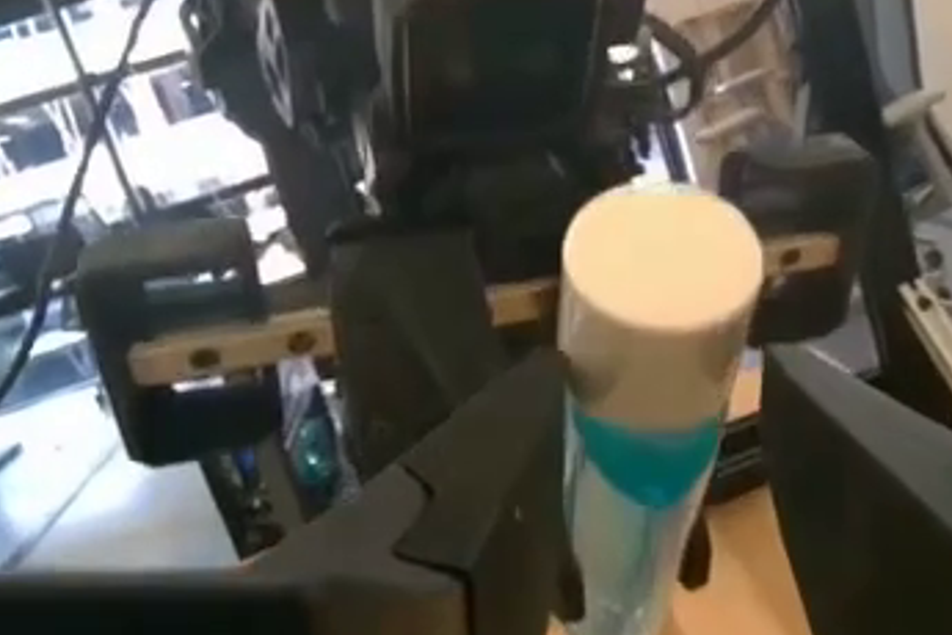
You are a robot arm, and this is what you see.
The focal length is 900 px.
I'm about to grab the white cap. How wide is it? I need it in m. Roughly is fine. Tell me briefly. Around 0.02 meters, I'd say.
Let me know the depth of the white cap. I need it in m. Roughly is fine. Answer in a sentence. It's roughly 0.10 meters from the lens.
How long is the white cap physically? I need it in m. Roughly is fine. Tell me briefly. Approximately 0.03 meters.
